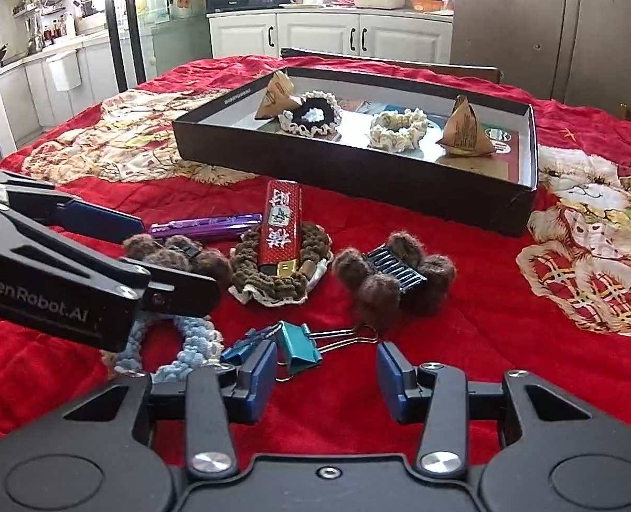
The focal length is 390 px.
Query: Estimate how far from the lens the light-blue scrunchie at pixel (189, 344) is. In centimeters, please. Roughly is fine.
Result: ~17cm
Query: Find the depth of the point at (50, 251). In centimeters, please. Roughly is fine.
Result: ~10cm
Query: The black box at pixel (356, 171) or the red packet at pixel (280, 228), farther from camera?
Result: the black box
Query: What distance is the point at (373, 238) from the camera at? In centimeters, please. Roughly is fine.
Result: ~25cm
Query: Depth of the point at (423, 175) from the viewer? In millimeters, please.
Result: ~257mm
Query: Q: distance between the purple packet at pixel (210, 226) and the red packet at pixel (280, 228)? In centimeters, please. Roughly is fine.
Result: ~5cm
